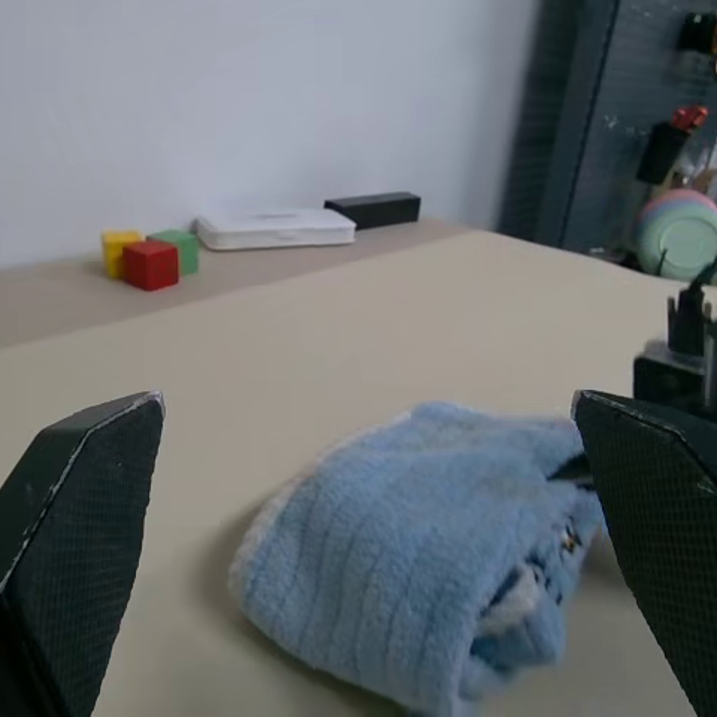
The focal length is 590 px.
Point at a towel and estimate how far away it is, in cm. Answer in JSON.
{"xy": [413, 566], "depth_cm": 19.7}
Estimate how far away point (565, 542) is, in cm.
21.8
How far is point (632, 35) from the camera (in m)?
1.11
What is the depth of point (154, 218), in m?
0.71
